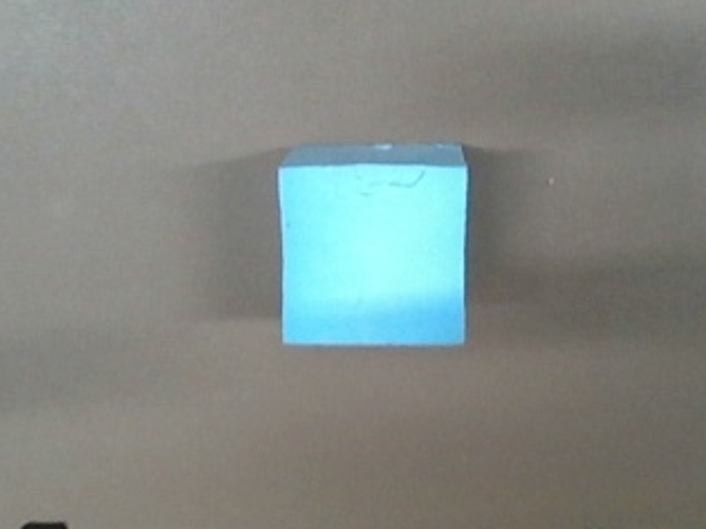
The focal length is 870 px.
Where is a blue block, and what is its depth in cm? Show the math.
Location: (370, 214)
Endpoints: (283, 244), (465, 244)
Size in the image = 465 - 283 = 182 px
Actual size ~ 5.7 cm
Depth = focal length * actual size / size in the image = 870 * 5.7 / 182 = 27.2 cm
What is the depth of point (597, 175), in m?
0.33
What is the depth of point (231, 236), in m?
0.34
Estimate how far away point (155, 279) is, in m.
0.34
